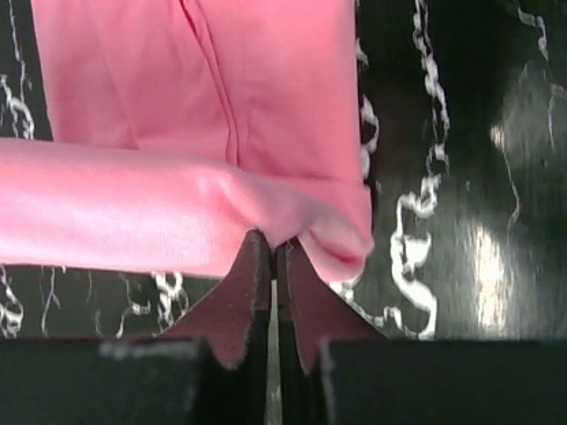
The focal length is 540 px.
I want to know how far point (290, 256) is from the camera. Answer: The depth is 12.5 cm.
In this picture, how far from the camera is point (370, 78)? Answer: Approximately 29.4 cm.
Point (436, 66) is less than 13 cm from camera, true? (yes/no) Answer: No.
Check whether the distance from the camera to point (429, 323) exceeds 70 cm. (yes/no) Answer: No.
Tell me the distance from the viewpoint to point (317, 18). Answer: 28.6 cm or so.
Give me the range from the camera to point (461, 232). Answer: 30.2 cm or so.
